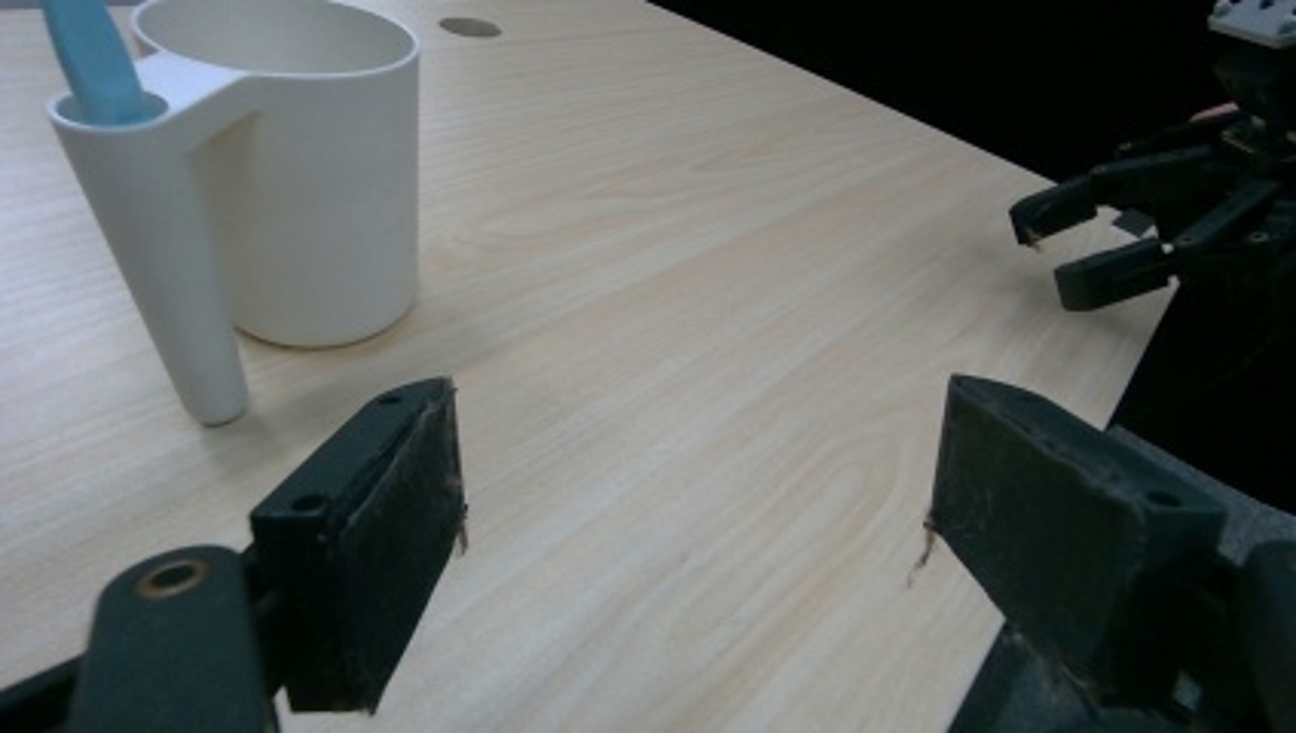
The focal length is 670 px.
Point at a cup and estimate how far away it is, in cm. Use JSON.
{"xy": [316, 169], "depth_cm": 18.7}
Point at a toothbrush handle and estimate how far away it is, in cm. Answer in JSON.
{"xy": [96, 59], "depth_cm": 12.7}
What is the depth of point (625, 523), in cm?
20.4
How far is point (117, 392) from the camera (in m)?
0.203
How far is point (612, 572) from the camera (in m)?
0.191
